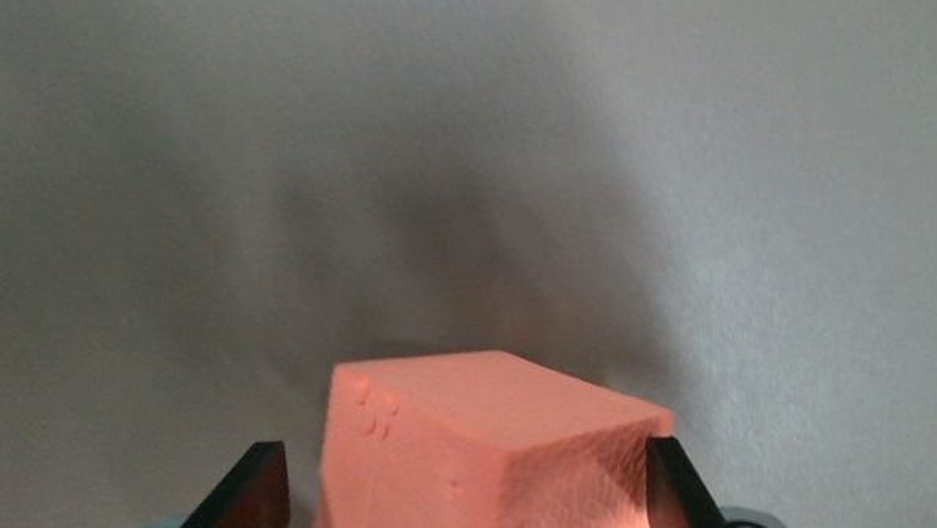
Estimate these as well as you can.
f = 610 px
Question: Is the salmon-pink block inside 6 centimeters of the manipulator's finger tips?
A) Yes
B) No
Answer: A

